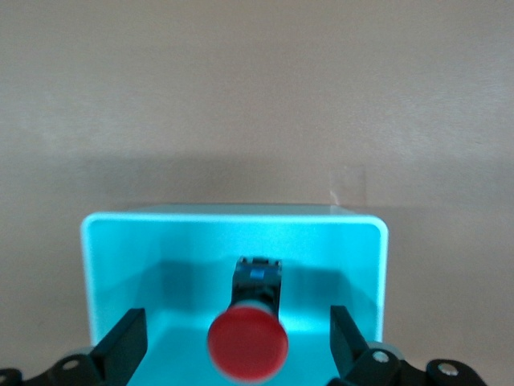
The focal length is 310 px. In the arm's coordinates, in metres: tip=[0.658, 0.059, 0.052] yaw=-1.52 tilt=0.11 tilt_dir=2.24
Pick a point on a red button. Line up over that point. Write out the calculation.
Red button: at (246, 339)
Where the gripper would land: (239, 314)
Error right in the picture ≈ 0.007 m
Error up in the picture ≈ 0.002 m
Picture right, in the arm's axes = (cos(yaw), sin(yaw)) = (cos(-1.52), sin(-1.52)) = (0.051, -0.999)
Picture up, in the arm's axes = (-sin(yaw), cos(yaw)) = (0.999, 0.051)
Move = error right × picture right + error up × picture up = 0.007 × (0.051, -0.999) + 0.002 × (0.999, 0.051) = (0.002, -0.007) m
Target = tip + move = (0.658, 0.059) + (0.002, -0.007) = (0.660, 0.052) m
Length of the move = √(0.002² + (-0.007)²) = 0.007 m
Lined up to begin with (within 0.02 m)? 0.007 < 0.02, so yes
